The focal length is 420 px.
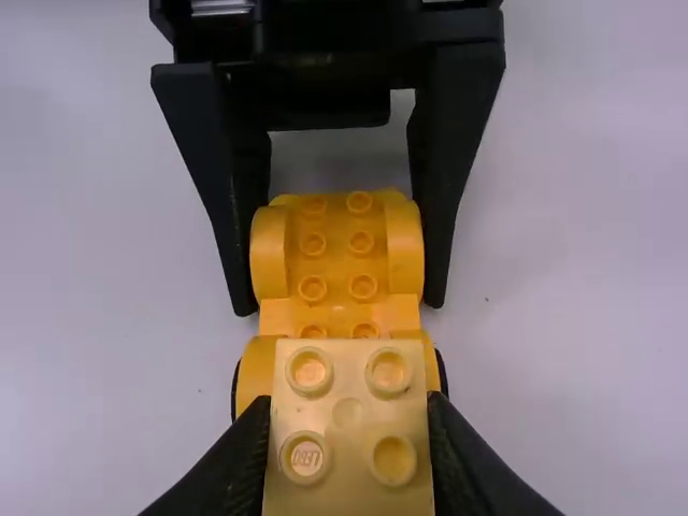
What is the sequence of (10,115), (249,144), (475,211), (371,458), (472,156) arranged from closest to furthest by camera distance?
(371,458) → (472,156) → (249,144) → (475,211) → (10,115)

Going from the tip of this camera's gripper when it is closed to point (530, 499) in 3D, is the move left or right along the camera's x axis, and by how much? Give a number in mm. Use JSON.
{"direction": "right", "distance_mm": 23}

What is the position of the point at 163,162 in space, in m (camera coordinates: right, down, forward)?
(-0.084, -0.046, 0.194)

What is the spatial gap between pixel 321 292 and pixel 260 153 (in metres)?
0.063

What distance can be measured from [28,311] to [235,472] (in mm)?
149

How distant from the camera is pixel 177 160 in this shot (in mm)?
195

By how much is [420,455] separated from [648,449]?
0.096 m

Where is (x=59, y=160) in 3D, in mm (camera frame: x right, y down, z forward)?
(-136, -49, 199)

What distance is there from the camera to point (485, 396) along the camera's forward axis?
14.0cm

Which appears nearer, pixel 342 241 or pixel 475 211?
pixel 342 241

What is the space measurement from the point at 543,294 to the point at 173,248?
0.480ft

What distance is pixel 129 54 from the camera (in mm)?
232

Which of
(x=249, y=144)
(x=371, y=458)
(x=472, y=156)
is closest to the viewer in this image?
(x=371, y=458)

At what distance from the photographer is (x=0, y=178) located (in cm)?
19.6

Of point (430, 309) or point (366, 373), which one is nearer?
point (366, 373)

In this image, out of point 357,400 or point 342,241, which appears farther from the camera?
point 342,241

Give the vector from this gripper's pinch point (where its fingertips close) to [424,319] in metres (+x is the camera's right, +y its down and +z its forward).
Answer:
(0.028, -0.014, 0.059)

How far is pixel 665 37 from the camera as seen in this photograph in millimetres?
215

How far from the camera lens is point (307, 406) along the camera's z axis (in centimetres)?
8.6

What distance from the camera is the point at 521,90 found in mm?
203

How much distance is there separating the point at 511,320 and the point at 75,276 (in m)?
0.171

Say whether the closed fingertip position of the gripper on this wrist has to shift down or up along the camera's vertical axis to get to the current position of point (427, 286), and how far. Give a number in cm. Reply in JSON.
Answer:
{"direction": "up", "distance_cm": 2.7}

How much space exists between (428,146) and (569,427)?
100 millimetres

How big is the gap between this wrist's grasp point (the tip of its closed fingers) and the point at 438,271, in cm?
6.3

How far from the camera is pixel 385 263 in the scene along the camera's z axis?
13.8cm

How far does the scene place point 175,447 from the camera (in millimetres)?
138

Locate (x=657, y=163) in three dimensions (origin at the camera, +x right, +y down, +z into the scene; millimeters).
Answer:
(134, -43, 179)
